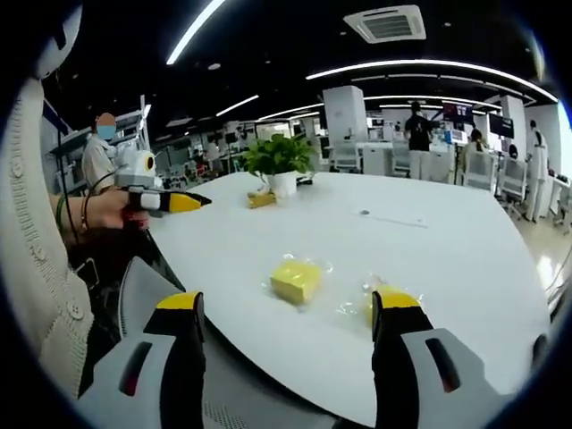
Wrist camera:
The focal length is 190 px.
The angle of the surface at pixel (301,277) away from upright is 87 degrees.
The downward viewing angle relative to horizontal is 23 degrees.
